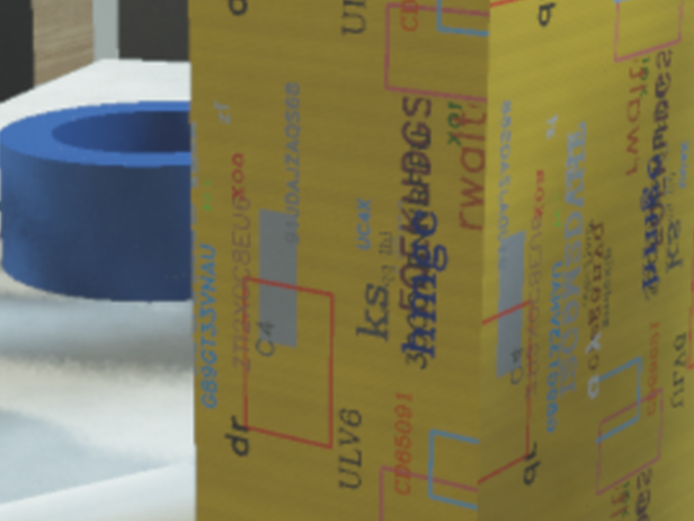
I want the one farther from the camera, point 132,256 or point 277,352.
point 132,256
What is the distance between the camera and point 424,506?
approximately 40 cm
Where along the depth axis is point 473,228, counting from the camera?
approximately 38 cm
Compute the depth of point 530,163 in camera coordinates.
approximately 39 cm
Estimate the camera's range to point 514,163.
approximately 39 cm
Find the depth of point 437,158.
approximately 38 cm
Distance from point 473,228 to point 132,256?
approximately 42 cm
